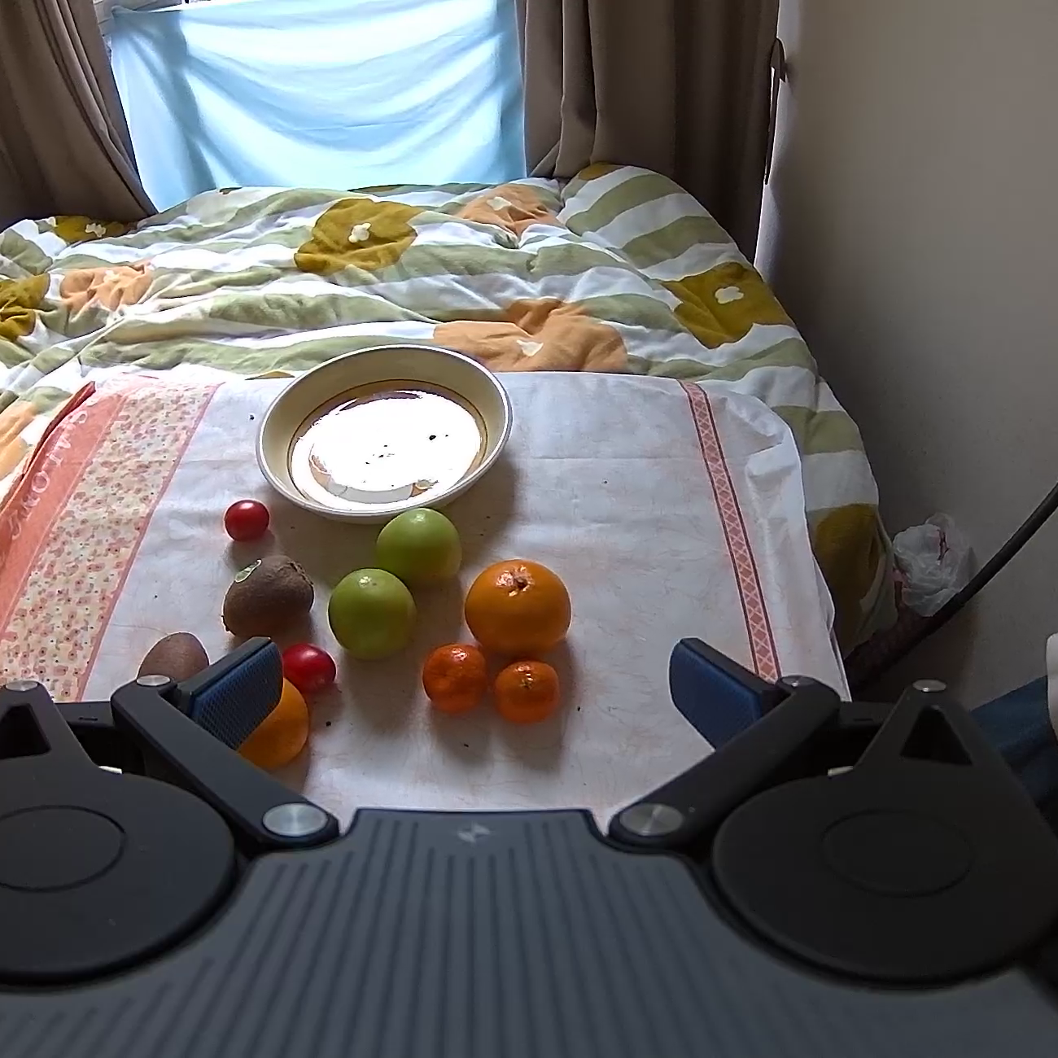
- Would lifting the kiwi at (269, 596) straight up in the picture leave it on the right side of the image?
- No
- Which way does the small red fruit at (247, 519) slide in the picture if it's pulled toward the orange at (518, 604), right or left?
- Right
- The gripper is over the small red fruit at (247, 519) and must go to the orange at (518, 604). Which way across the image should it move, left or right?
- Right
